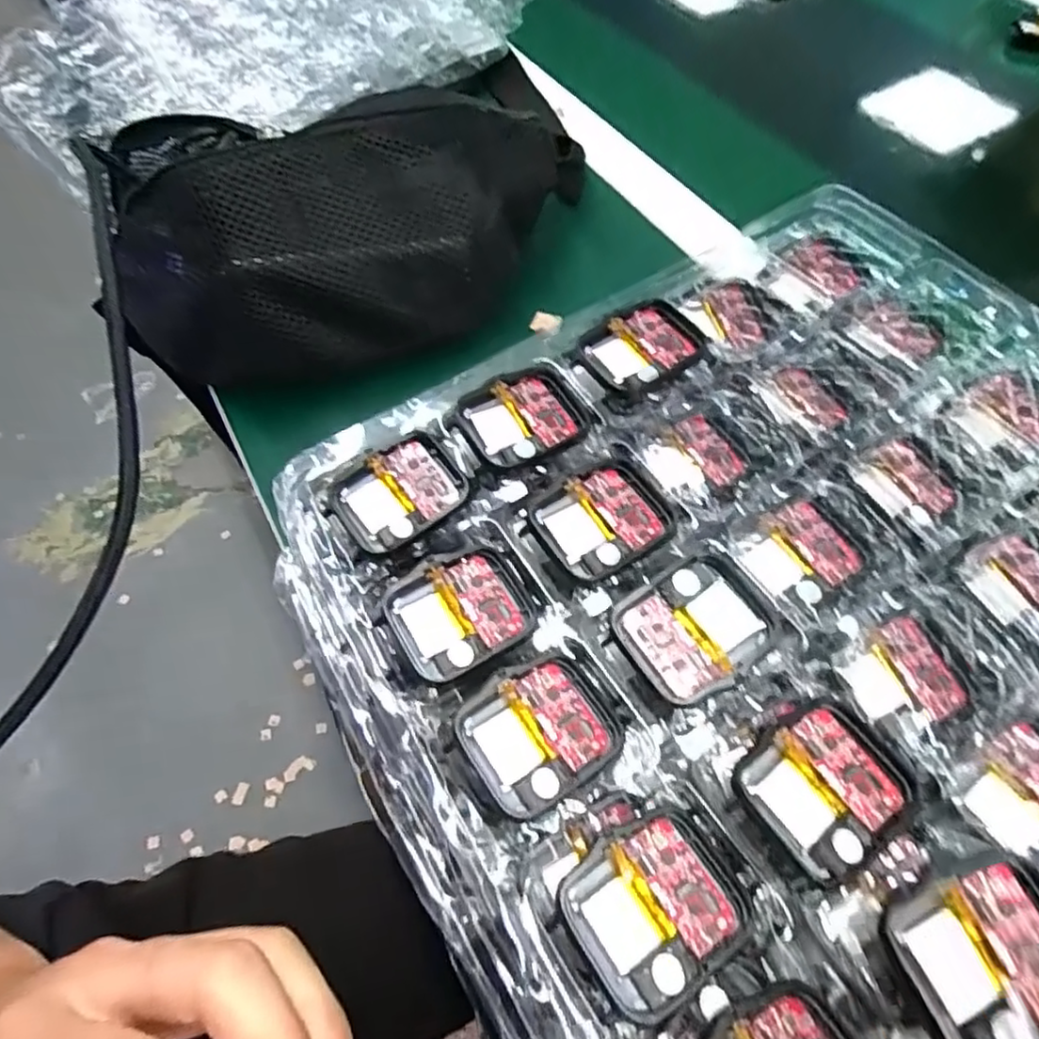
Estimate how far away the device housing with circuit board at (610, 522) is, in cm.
22.4
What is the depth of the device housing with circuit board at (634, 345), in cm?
25.9
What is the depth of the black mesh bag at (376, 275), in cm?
37.8
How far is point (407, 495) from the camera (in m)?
0.225
